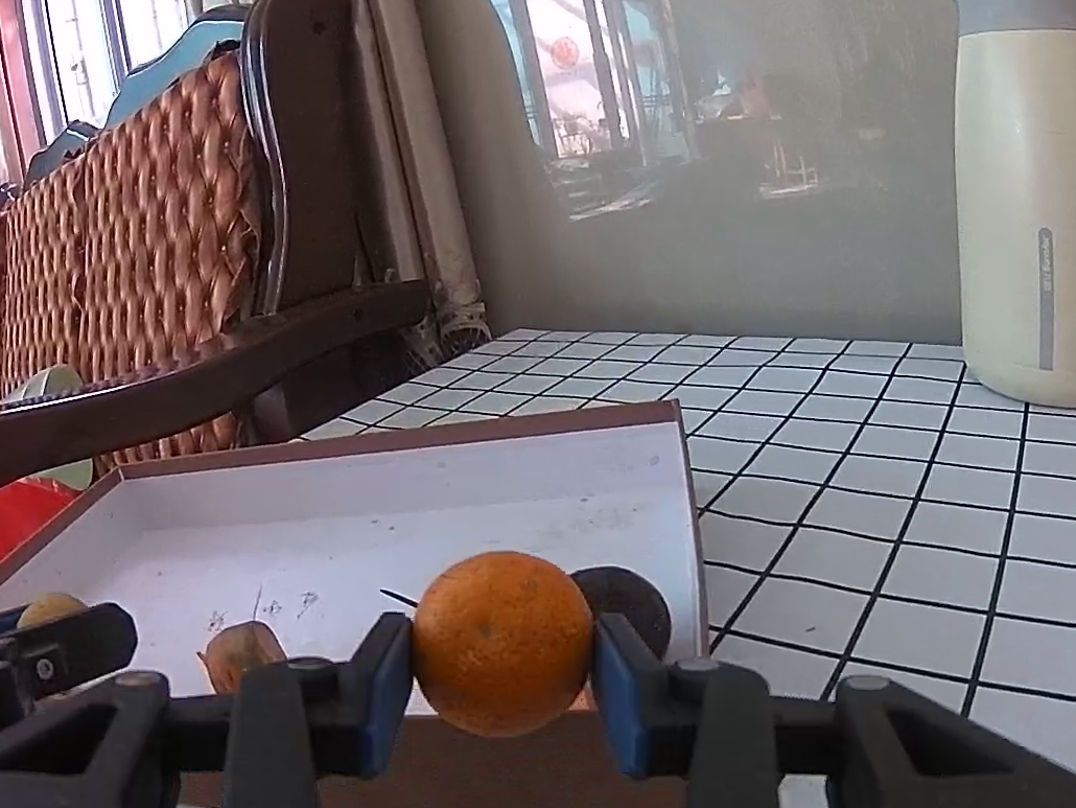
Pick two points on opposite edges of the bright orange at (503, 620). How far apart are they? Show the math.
True size ≈ 3.4 cm
Edge pixels: (503, 551), (503, 737)
Apparent size = 737 − 551 = 186 px
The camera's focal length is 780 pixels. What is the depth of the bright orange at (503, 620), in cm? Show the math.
Distance from the camera = focal length × true size ÷ apparent size = 780 × 3.4 ÷ 186 = 14.3 cm
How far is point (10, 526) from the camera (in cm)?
68.5
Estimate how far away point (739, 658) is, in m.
0.259
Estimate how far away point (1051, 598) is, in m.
0.238
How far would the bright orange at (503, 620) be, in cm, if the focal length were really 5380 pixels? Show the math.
Distance from the camera = focal length × true size ÷ apparent size = 5380 × 3.4 ÷ 186 = 98.3 cm
